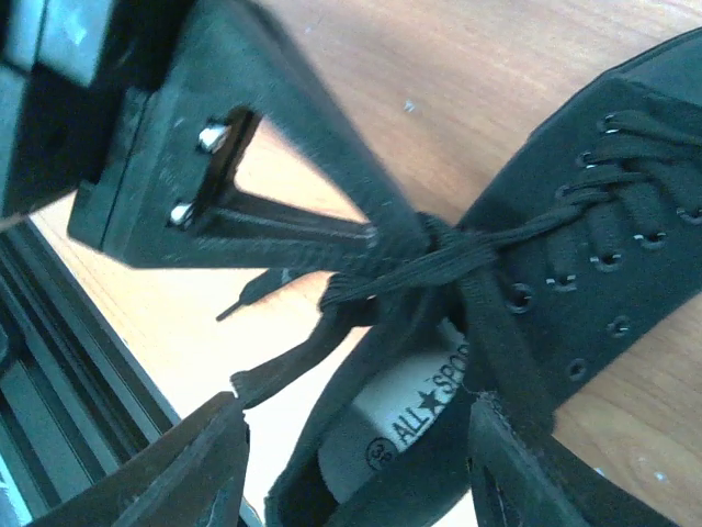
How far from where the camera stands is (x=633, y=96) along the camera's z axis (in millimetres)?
160

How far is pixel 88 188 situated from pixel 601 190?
151 millimetres

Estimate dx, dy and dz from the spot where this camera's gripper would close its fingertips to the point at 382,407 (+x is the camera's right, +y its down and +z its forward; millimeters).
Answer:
(11, 23, 73)

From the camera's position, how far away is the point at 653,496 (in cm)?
15.8

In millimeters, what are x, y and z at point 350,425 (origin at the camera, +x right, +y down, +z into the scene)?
(0, 65, 171)

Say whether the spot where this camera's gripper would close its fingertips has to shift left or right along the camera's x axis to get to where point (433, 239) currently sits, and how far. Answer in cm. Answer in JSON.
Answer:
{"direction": "right", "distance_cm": 2.2}

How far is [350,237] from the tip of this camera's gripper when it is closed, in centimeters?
4.8

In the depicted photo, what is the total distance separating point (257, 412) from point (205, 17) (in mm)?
179

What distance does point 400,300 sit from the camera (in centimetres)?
12.9

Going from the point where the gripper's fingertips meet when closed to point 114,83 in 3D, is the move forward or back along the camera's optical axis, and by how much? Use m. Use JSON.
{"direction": "back", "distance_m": 0.022}

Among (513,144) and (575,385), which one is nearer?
(575,385)

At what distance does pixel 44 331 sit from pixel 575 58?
0.341 m

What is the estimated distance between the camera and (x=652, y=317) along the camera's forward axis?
14.1 cm

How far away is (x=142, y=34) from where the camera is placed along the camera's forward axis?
72 mm

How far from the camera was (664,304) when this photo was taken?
14.0cm

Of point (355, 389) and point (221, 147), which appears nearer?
point (221, 147)

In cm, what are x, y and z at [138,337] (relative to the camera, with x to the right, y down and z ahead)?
(-12.1, 4.3, 24.3)

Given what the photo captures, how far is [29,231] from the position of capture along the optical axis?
0.293 metres

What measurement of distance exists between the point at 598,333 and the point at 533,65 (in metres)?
0.148

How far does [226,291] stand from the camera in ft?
0.769

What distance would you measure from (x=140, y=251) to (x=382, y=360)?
0.075 m

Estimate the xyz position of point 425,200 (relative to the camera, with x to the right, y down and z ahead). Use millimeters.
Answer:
(37, -31, 215)

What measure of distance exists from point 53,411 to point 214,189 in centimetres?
22.1

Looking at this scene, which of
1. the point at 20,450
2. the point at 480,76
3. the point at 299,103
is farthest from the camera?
the point at 20,450

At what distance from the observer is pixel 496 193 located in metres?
0.175

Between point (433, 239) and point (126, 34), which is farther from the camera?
point (433, 239)

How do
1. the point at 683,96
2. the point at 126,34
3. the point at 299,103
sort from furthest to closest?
the point at 683,96
the point at 299,103
the point at 126,34
